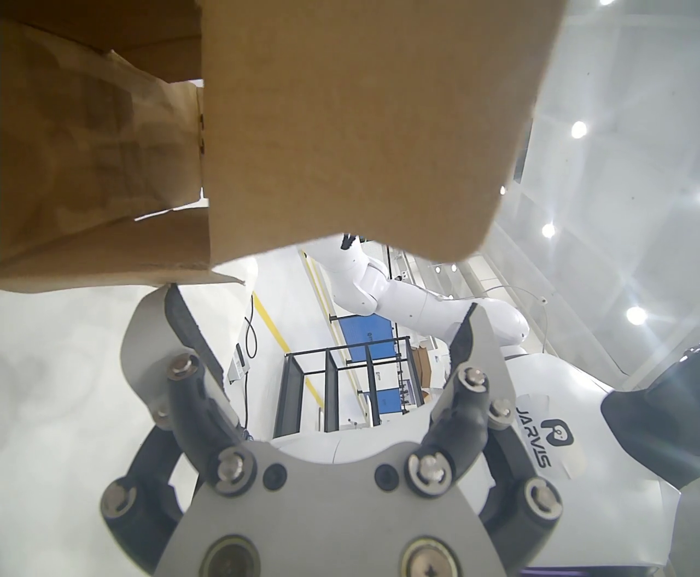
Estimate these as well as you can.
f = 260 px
<question>What distance is pixel (583, 104) from the camera at, in m? Tell me briefly.</question>
<answer>Around 2.92 meters.</answer>
<question>Give the depth of pixel (616, 373) relative to the camera. Use m. Tell me briefly.</question>
<answer>3.33 meters or so.</answer>
<question>is pixel (493, 514) more distant from the lens than pixel (291, 301)</question>
<answer>nope</answer>
<question>Am I right that pixel (301, 377) is closer to the camera than pixel (379, 332), or not?</question>
<answer>yep</answer>
<question>Find the distance between pixel (382, 374) and the camera. Use m. Tell me briefly.</question>
<answer>4.11 meters.</answer>
<question>Estimate, in the real 3D scene, the distance from pixel (301, 377) to pixel (291, 301). Use m. Answer in a sentence.</question>
<answer>I get 0.79 meters.</answer>
<question>Could you work out the distance between pixel (583, 104) and pixel (616, 373), in m? Tell me briefly.</question>
<answer>Best guess: 3.57 meters.</answer>
